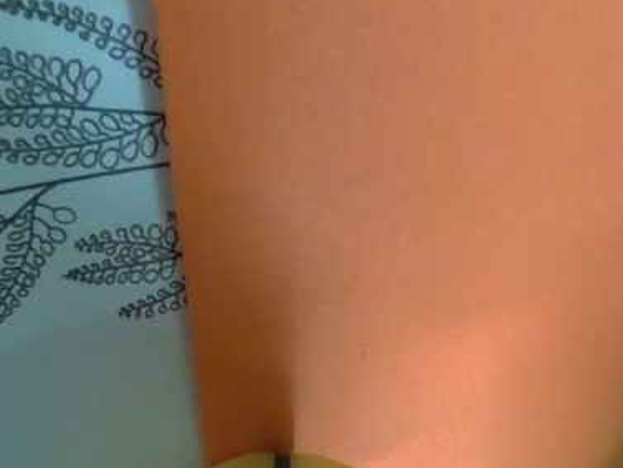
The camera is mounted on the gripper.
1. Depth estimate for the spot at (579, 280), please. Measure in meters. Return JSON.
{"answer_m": 0.111}
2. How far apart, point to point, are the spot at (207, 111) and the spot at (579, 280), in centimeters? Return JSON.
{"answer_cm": 7.2}
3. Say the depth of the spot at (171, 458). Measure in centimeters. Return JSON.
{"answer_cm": 8.4}
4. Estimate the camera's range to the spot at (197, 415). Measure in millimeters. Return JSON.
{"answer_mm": 84}
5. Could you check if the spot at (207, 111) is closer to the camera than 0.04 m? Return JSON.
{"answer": false}
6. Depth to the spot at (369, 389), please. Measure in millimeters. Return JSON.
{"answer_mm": 95}
